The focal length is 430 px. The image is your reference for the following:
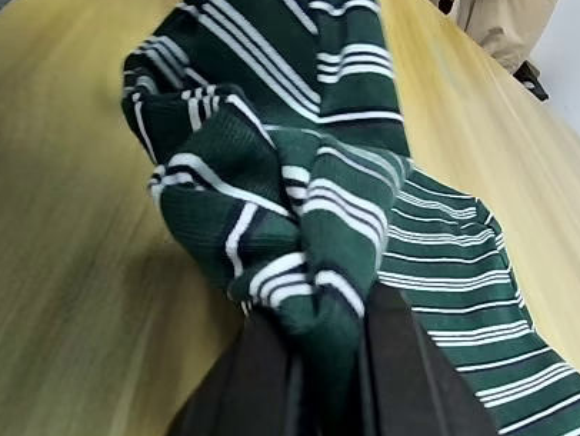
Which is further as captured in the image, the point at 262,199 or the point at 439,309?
the point at 439,309

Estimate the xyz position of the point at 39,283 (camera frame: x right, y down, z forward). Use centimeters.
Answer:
(-8.1, 2.2, 14.9)

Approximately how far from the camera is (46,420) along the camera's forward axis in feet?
0.409

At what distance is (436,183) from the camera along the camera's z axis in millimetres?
321

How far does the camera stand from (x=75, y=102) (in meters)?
0.209

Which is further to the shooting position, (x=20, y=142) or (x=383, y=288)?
(x=20, y=142)

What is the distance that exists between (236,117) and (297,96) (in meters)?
0.022

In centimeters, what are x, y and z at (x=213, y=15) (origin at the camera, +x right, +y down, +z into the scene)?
(-1.9, -5.1, 11.7)

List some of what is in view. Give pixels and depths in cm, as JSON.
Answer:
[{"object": "green-and-white striped T-shirt", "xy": [309, 79], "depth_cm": 11.4}, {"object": "wooden table", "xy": [36, 305], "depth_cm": 14.5}]

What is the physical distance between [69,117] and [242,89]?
4.70 inches

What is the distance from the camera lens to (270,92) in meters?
0.114

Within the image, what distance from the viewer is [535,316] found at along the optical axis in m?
0.316

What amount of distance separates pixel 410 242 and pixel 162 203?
0.608 ft

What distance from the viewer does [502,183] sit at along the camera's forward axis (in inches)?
17.88

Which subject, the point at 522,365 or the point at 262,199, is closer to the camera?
the point at 262,199

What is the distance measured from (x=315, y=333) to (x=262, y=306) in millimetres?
13

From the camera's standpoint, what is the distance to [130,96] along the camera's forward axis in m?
0.126

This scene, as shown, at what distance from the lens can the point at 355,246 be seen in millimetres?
85
